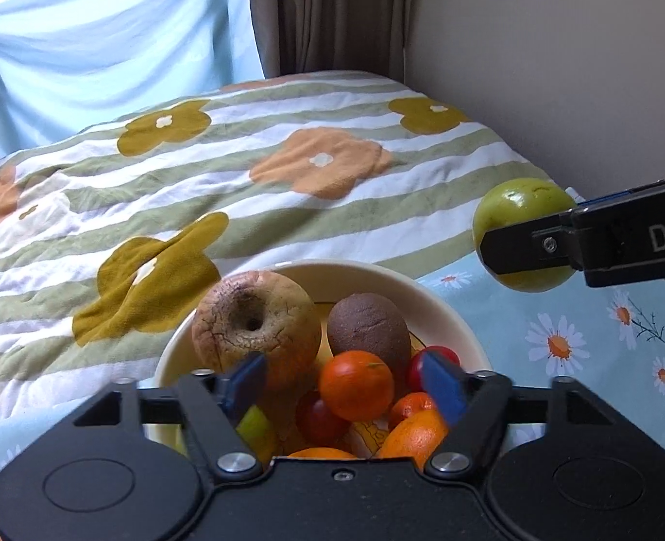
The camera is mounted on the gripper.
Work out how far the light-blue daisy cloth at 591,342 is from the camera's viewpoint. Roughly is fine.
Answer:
0.24m
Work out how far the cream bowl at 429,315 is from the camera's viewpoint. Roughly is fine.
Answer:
0.23m
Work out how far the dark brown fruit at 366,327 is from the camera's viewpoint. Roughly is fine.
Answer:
0.21m
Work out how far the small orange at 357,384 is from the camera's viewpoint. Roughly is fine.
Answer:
0.17m
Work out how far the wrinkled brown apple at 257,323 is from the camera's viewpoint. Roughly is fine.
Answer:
0.19m
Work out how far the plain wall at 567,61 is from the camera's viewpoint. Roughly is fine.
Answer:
0.64m
